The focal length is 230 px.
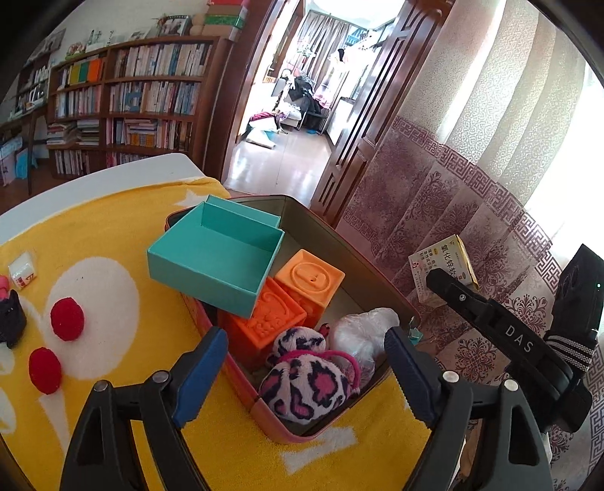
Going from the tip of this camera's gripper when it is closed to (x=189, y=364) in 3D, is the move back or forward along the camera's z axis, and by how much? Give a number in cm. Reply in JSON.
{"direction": "back", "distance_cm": 5.6}

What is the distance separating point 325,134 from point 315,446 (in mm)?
4784

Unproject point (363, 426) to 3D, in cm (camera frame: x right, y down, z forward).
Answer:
(5.5, 15.4, 17.6)

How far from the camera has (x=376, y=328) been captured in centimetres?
18.6

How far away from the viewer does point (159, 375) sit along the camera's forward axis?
0.214 ft

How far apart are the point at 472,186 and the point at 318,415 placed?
19.19 inches

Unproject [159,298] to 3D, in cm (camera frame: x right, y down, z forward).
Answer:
(-15.6, 3.7, 21.0)

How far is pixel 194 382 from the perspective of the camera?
0.07m

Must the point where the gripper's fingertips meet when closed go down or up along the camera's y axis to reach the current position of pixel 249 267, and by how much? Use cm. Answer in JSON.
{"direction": "up", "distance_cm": 3.1}

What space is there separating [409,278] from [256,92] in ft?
9.63

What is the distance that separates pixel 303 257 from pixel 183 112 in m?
1.38

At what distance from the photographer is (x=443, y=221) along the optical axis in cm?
43.7

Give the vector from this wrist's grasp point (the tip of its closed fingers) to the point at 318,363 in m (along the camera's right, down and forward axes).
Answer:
(0.008, 0.026, 0.003)

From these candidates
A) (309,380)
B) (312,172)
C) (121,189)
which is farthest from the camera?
(312,172)

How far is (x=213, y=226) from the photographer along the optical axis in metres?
0.22

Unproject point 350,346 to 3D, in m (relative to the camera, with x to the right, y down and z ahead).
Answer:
(0.034, 0.063, 0.166)

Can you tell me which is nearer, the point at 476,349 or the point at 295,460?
the point at 295,460

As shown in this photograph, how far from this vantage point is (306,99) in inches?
135.97

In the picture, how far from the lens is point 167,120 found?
1012 millimetres

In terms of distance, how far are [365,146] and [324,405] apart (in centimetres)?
117.3

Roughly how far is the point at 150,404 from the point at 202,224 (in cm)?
19.2

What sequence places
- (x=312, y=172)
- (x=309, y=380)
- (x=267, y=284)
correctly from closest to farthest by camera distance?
(x=309, y=380)
(x=267, y=284)
(x=312, y=172)

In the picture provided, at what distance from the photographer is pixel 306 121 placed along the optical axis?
3.77 metres

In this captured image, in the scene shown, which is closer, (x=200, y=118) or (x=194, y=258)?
(x=194, y=258)

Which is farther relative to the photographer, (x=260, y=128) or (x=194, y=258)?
(x=260, y=128)

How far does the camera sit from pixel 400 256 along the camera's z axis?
1.778 ft

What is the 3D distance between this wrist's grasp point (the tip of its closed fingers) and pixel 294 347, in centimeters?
2.9
